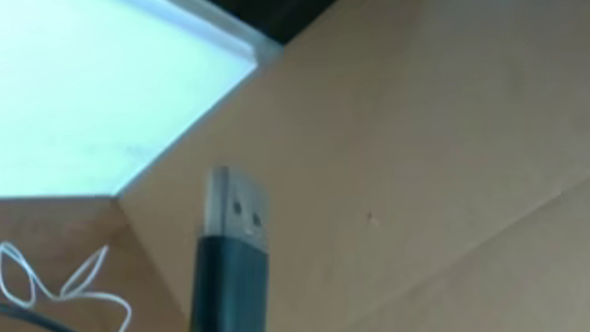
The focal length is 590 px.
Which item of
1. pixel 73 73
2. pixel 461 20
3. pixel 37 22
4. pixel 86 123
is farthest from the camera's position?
pixel 461 20

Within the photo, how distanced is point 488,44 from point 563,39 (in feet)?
0.273

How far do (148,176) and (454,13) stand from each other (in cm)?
53.8

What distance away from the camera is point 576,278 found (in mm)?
782

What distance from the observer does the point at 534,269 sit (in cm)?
79.7

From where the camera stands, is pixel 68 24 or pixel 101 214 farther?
pixel 101 214

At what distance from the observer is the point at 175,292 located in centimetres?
100.3

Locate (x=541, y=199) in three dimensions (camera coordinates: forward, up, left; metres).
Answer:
(0.792, -0.045, -0.308)

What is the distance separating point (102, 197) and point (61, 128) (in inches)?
11.69

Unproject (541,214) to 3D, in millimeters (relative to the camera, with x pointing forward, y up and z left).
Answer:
(792, -64, -309)

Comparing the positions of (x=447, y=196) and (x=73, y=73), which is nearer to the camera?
(x=73, y=73)

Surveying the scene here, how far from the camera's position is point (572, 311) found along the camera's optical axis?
784 millimetres

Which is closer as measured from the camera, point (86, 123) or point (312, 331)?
point (86, 123)

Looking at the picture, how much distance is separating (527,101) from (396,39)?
186 mm

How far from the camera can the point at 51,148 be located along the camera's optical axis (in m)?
0.772

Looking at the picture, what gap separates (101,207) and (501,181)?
0.629 metres

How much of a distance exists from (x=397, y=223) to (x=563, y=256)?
20.8cm

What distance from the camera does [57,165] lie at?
0.819m

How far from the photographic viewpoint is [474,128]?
0.817m

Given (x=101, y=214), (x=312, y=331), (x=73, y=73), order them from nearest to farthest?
1. (x=73, y=73)
2. (x=312, y=331)
3. (x=101, y=214)

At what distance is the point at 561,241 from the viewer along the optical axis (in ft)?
2.580

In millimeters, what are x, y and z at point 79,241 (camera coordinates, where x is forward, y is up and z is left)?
(880, -116, 336)

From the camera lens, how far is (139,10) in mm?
645
